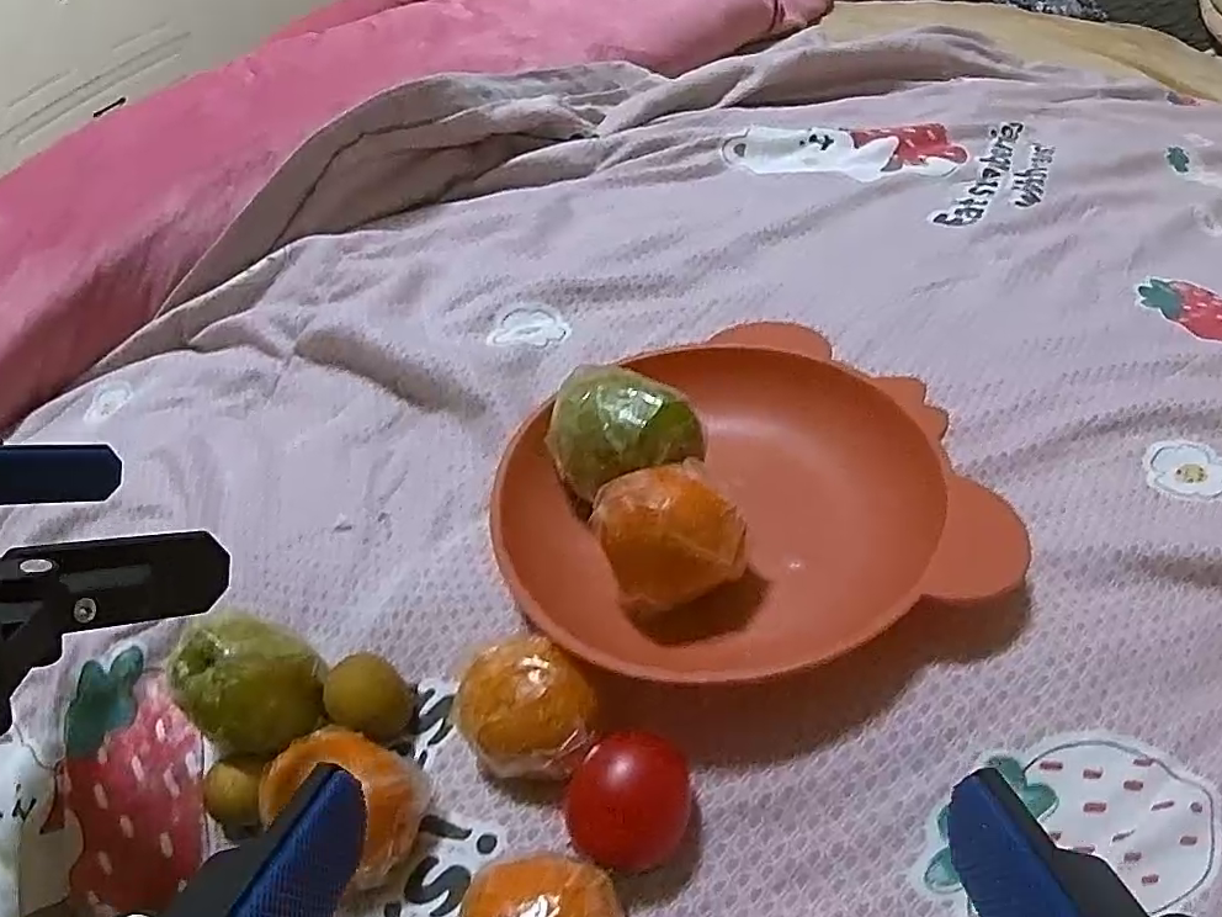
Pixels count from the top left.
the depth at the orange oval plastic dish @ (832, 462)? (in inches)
9.4 inches.
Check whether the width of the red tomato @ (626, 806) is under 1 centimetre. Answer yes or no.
No.
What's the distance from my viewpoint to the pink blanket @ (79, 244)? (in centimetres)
Depth: 34.5 centimetres.
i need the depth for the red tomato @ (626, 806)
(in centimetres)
I'd estimate 16.3 centimetres.
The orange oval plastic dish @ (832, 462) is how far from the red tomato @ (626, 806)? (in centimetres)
Best guess: 13.3 centimetres.
